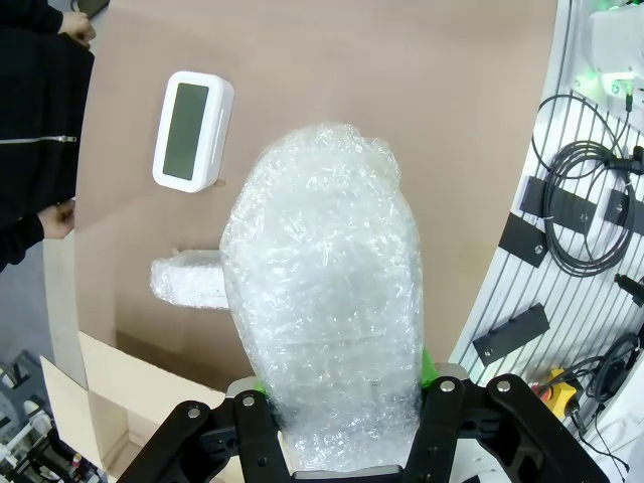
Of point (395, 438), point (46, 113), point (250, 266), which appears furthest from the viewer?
point (46, 113)

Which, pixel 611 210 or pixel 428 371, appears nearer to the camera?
pixel 428 371

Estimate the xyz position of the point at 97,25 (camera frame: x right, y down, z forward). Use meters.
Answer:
(-1.022, -1.001, 1.214)

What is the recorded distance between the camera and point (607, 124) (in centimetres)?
47.7

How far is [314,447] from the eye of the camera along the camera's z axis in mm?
113

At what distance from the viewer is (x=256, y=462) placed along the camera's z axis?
0.078 m

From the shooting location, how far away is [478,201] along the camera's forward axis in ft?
1.350

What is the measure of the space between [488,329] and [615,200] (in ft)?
1.130

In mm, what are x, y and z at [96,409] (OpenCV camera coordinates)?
(-369, 268, 473)

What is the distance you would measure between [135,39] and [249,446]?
1.667ft

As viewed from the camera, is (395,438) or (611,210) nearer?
(395,438)

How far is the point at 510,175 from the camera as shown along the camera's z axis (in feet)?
1.304

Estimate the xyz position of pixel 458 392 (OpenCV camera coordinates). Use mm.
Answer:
(41, 45, 99)

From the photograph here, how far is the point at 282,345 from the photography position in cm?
9.9

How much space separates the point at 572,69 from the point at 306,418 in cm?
66.3

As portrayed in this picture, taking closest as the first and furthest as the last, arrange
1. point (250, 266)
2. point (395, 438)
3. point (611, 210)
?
point (250, 266) < point (395, 438) < point (611, 210)

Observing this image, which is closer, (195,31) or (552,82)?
(195,31)

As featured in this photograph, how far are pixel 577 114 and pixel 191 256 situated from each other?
25.43 inches

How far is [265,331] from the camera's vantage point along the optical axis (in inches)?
3.85

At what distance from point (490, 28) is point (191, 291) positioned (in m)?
0.472

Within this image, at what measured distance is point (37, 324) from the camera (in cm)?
161.1

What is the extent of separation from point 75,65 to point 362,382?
2.160ft

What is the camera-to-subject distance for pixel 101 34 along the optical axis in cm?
39.1
